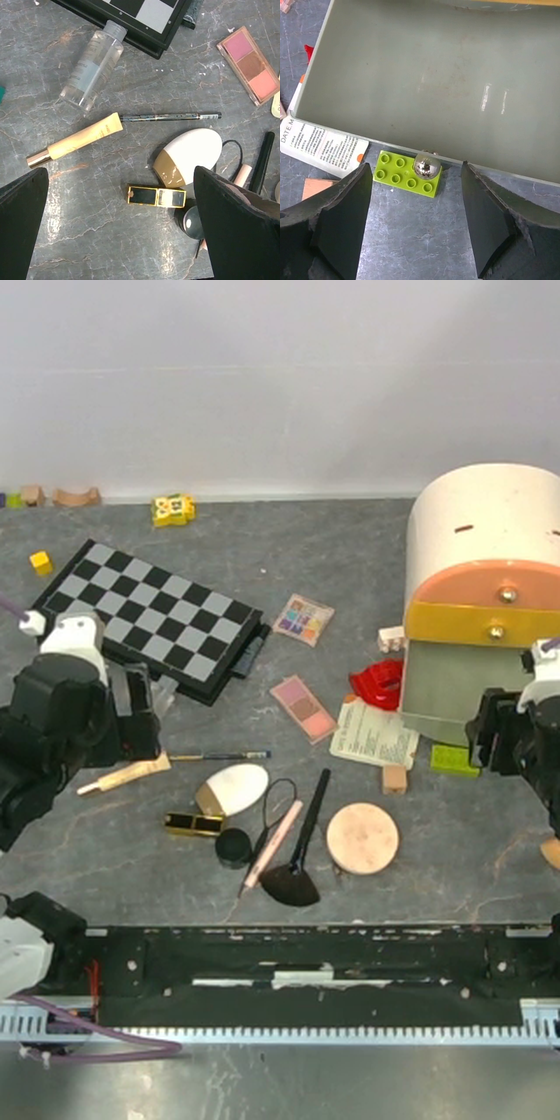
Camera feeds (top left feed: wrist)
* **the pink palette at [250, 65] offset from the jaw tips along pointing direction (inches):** 9
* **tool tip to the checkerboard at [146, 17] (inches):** 9
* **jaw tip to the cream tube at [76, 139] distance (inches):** 7
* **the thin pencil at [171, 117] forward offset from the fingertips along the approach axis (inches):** 6
